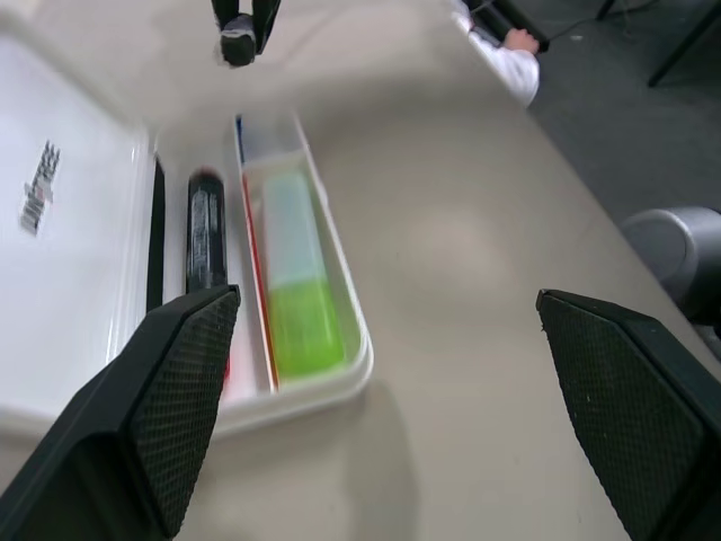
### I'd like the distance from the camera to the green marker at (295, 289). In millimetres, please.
176 millimetres

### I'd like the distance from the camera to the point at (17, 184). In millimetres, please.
155 millimetres

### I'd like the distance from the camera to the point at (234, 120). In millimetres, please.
264 millimetres

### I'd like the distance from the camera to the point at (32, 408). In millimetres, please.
123 millimetres

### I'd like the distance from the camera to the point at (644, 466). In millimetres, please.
66 millimetres

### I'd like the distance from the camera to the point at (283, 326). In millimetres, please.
167 millimetres

